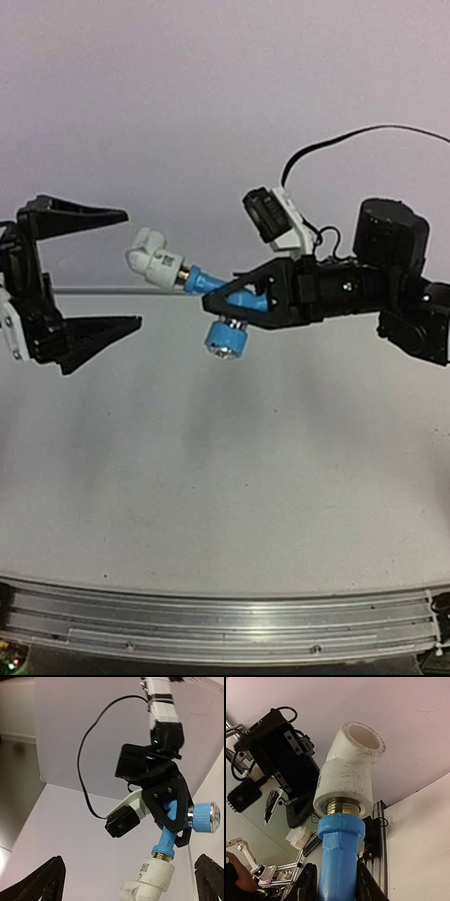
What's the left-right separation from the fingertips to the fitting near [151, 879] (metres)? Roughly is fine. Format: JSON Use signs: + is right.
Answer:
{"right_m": 0.02}
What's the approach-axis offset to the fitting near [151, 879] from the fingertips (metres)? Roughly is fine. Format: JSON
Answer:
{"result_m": 0.02}
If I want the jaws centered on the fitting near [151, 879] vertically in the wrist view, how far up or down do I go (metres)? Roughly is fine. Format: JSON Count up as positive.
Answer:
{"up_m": -0.05}
